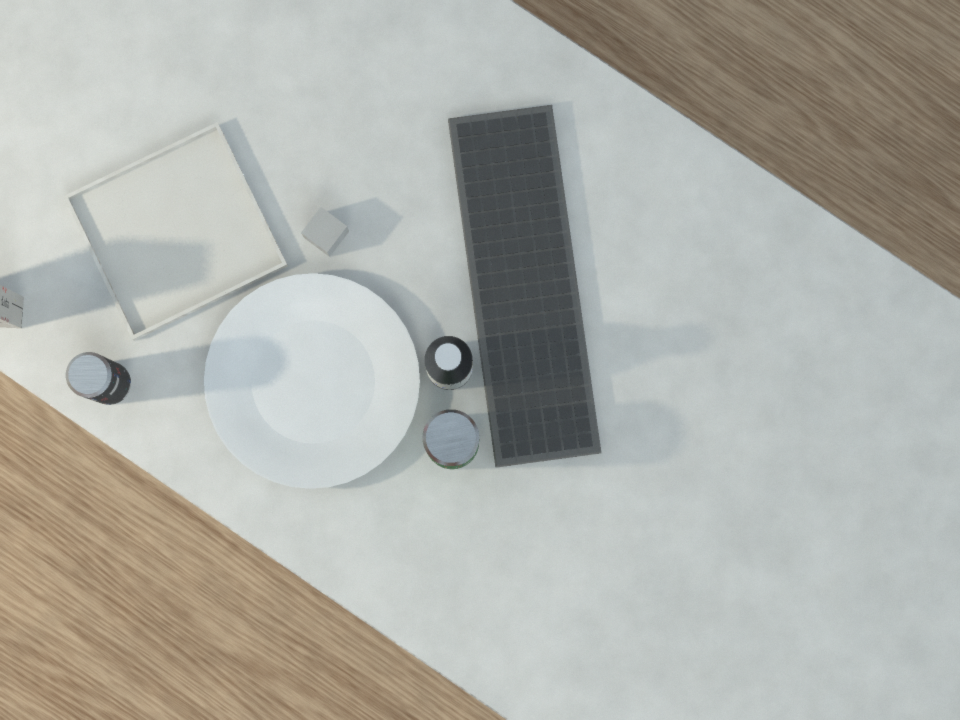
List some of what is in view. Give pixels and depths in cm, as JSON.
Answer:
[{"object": "keyboard", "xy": [524, 286], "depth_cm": 230.6}, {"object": "tray", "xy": [175, 231], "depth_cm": 232.2}]

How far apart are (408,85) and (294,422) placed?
1.447 ft

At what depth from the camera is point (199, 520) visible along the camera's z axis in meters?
3.000

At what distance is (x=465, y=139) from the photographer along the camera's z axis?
2.319 m

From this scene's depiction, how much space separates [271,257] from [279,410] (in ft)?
0.620

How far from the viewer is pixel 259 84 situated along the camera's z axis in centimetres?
234.2

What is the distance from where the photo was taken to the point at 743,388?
2.309 metres

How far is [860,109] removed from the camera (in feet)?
10.047

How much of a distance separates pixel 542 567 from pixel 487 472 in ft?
0.437

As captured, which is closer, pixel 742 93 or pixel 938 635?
pixel 938 635

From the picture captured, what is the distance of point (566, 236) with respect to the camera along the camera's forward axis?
7.583 ft

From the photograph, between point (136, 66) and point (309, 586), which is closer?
point (136, 66)

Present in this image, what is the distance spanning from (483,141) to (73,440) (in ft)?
3.382

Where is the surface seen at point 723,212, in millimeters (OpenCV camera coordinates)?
(301, -182, 2329)

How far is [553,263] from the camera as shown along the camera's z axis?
2.308m

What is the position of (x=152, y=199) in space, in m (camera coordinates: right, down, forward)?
(-0.404, -0.198, 2.325)

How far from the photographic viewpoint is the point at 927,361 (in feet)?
7.588

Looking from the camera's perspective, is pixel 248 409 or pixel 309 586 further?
pixel 309 586
